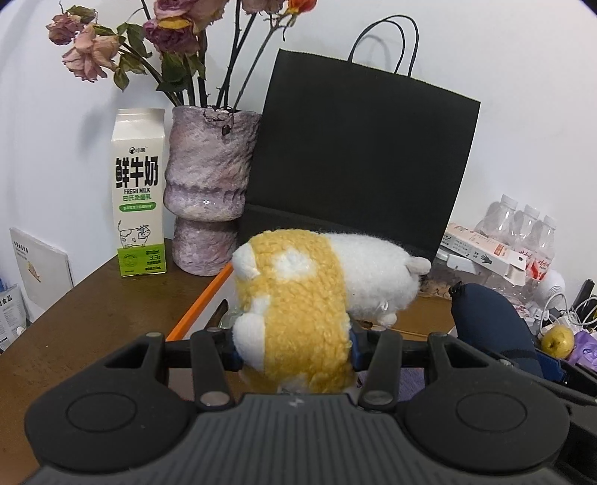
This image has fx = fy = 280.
Q1. Estimate the true distance between point (469, 334) and point (303, 24).
A1. Roughly 0.453 m.

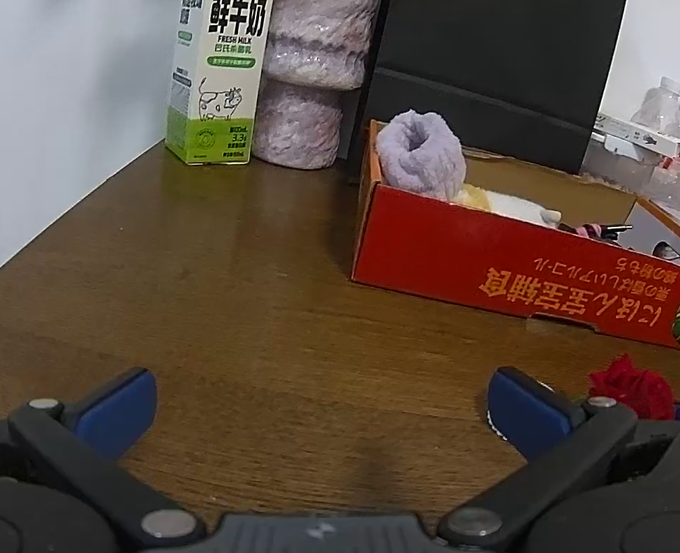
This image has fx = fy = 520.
Q2. Estimate the true distance between point (523, 123) and point (38, 165).
A2. Roughly 0.668 m.

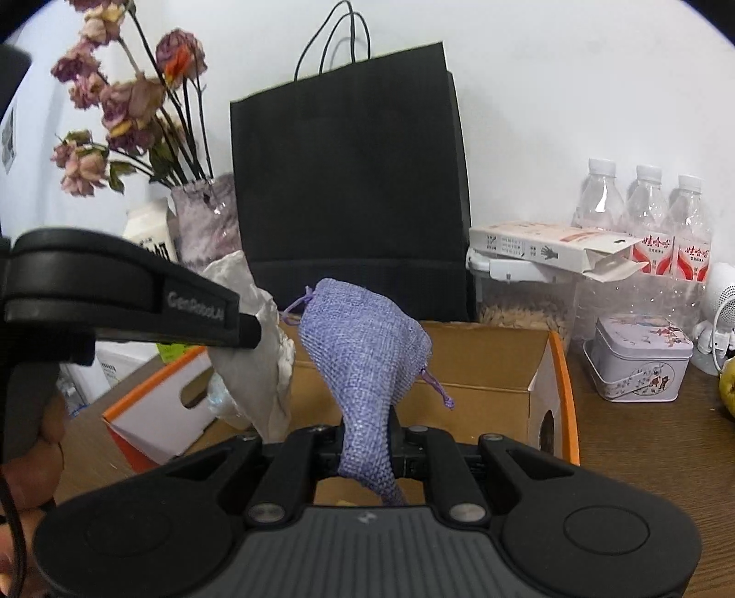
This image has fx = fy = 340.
Q3. Estimate the true distance between point (575, 202) and point (309, 316).
A3. Roughly 0.342 m.

